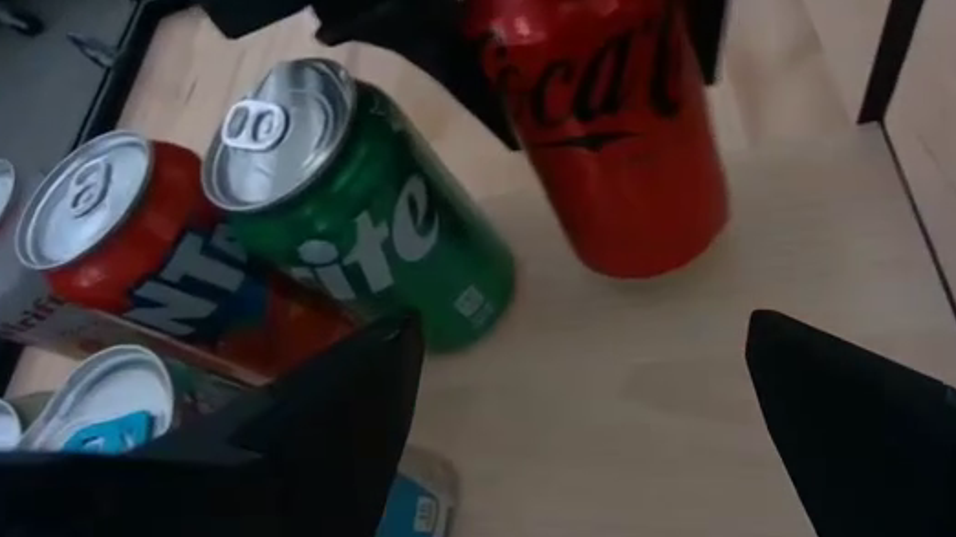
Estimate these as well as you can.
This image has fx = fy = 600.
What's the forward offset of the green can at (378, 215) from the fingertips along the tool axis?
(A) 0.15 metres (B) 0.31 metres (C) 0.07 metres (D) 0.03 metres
(C)

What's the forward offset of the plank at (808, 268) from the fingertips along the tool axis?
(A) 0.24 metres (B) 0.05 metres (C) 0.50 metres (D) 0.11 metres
(D)

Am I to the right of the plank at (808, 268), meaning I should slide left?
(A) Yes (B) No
(B)

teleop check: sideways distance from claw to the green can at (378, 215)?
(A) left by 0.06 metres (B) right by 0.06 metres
(A)

